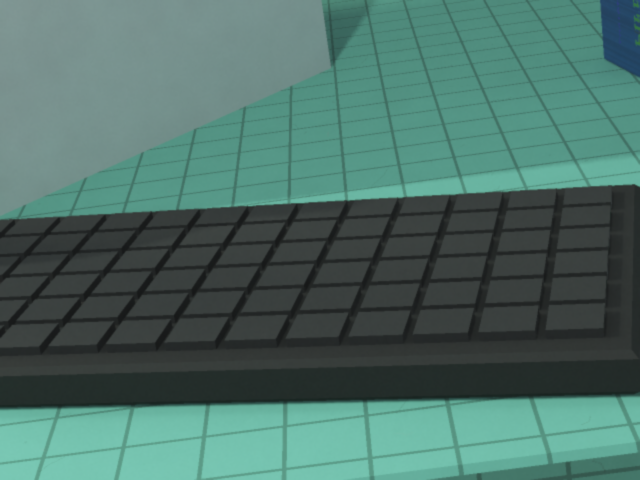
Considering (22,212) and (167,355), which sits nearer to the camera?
(167,355)

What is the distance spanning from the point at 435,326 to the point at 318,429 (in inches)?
1.80

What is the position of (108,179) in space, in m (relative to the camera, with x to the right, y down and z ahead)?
(-0.095, -0.027, 0.631)

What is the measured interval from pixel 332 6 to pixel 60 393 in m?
0.51

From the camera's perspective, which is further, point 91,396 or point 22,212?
point 22,212

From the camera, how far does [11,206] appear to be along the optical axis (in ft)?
2.00

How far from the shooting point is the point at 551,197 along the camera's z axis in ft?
1.60

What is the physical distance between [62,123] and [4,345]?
8.03 inches

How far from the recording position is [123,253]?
0.50 meters

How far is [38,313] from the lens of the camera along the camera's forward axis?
0.46 metres

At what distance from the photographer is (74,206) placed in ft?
1.98

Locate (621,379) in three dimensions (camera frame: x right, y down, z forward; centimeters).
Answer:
(8.3, 3.8, 38.7)

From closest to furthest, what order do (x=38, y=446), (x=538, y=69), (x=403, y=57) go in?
(x=38, y=446) → (x=538, y=69) → (x=403, y=57)

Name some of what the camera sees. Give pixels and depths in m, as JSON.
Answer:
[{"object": "keyboard", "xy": [326, 301], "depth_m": 0.435}]

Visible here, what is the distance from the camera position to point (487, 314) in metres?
0.41

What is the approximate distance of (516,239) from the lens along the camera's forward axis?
0.46m

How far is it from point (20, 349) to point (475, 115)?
0.28 metres

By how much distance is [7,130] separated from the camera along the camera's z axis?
60.2 centimetres
